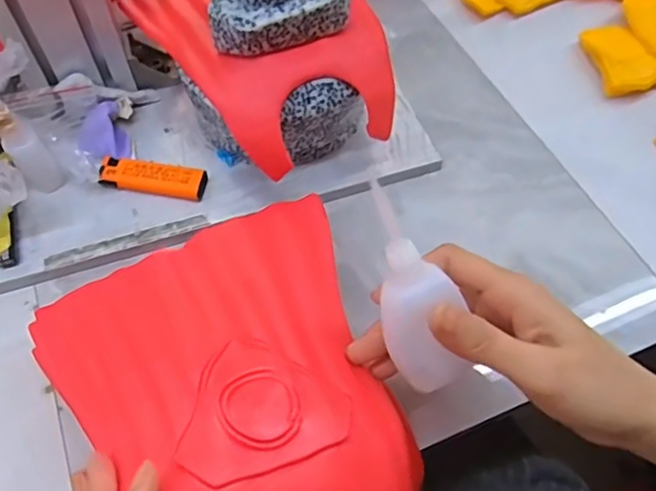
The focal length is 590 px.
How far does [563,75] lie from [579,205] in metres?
0.137

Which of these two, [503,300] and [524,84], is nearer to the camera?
[503,300]

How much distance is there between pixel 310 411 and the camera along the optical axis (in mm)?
274

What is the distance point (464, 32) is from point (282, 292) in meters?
0.346

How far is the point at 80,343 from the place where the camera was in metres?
0.327

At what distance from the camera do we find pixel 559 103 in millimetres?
503

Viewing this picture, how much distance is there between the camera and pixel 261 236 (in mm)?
348

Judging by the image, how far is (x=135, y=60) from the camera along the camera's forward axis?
463 millimetres

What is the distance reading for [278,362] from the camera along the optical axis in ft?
0.934

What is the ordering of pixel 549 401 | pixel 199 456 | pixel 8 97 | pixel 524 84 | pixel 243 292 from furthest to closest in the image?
1. pixel 524 84
2. pixel 8 97
3. pixel 243 292
4. pixel 549 401
5. pixel 199 456

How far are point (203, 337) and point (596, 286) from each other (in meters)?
0.272

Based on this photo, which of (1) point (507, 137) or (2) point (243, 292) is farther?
(1) point (507, 137)

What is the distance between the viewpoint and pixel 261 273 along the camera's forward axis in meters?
0.326

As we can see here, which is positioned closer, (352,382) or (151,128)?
(352,382)

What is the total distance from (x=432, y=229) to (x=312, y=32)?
6.45 inches

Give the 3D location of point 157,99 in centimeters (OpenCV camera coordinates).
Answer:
(-14.2, -12.2, 47.9)

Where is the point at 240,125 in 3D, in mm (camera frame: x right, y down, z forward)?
(-59, -80, 390)

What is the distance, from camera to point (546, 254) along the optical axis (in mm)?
428

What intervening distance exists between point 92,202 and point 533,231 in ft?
1.055

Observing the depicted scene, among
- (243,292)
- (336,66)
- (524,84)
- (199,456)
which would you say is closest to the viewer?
(199,456)

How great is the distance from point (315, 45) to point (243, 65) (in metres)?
0.050

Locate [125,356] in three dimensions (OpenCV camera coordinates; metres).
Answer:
(-0.106, 0.058, 0.305)

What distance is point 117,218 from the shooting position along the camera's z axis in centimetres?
42.5
